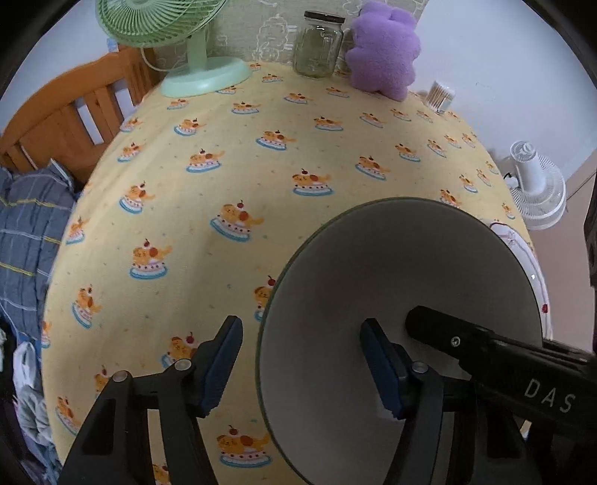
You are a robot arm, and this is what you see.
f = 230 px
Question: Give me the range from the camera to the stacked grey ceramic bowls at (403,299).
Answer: 11 centimetres.

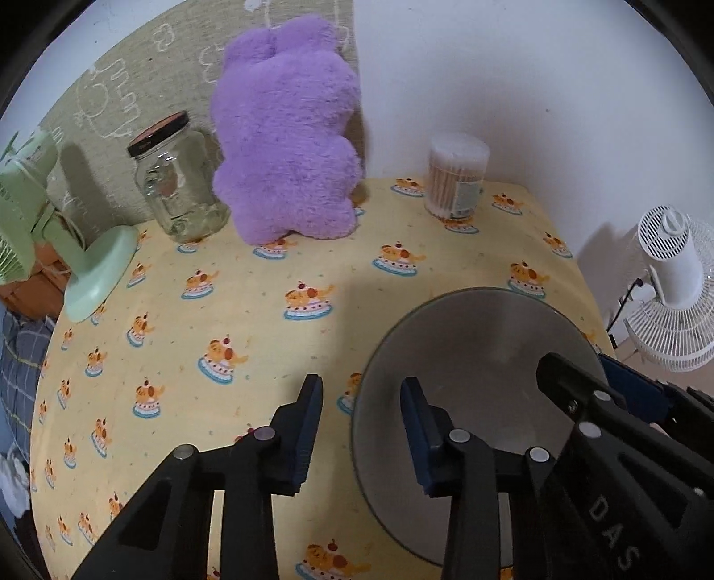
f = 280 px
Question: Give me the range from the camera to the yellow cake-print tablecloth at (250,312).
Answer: 21 centimetres.

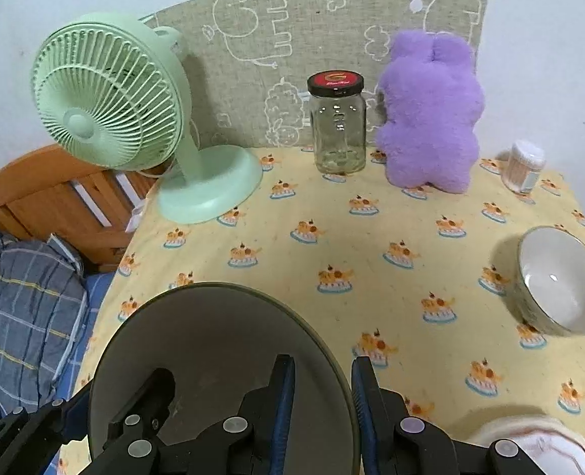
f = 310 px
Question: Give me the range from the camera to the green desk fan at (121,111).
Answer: 25 centimetres.

